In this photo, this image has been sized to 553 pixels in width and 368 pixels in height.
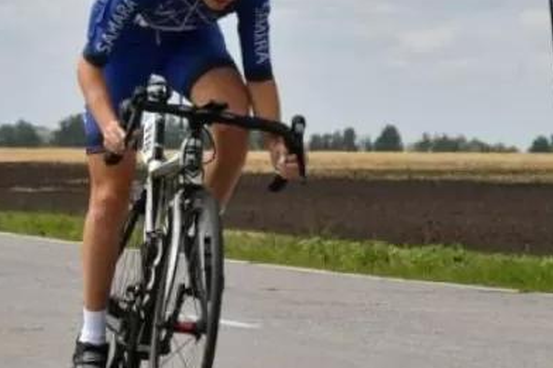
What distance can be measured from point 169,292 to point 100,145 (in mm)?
607

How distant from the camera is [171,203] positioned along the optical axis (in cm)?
796

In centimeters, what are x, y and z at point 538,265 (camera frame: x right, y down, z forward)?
(220, 69, 2013)

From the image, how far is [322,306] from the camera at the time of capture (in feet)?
52.0

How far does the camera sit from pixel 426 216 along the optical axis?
5079 centimetres

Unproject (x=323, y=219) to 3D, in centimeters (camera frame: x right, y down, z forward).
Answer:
(90, 68, 4581)

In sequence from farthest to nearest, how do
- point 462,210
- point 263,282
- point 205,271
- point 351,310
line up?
point 462,210, point 263,282, point 351,310, point 205,271

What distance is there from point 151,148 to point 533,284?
37.2 ft

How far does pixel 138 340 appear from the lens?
27.0ft

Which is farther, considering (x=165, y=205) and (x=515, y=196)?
(x=515, y=196)

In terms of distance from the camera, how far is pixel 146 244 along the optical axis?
8.11 metres

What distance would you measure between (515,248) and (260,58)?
25.9 meters

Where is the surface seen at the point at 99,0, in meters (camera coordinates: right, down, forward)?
(-0.59, -0.62, 8.04)

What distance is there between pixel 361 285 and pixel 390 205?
42815mm

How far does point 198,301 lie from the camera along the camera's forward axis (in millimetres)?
7715

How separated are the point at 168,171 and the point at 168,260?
31 centimetres

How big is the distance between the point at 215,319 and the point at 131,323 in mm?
768

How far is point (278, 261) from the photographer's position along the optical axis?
2314 centimetres

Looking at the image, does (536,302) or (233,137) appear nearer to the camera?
(233,137)

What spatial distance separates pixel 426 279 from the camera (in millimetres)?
20015

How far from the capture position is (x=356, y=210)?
54418mm

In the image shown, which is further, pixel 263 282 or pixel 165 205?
pixel 263 282

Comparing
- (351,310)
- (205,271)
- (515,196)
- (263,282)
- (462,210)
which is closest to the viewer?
(205,271)
